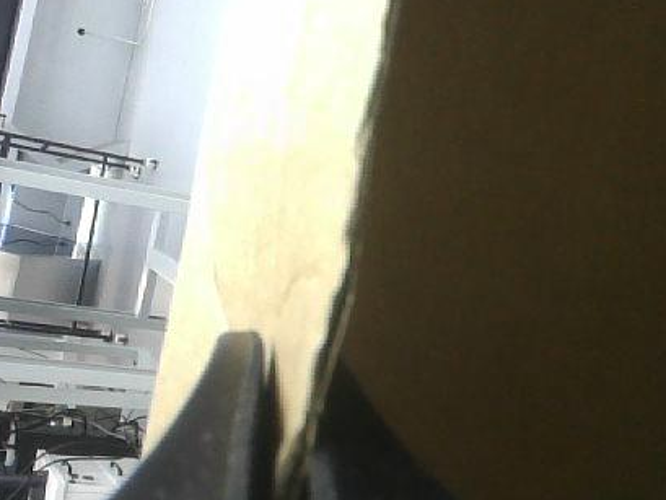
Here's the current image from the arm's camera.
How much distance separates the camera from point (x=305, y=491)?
0.3 ft
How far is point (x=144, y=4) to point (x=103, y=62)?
1.9 ft
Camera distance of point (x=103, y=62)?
19.3 ft
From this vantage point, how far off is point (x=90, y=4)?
19.1 ft
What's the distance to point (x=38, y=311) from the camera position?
15.9 ft
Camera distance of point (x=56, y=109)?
18.7 ft
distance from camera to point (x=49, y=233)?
18.3 ft
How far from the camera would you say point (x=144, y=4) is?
19.7 ft
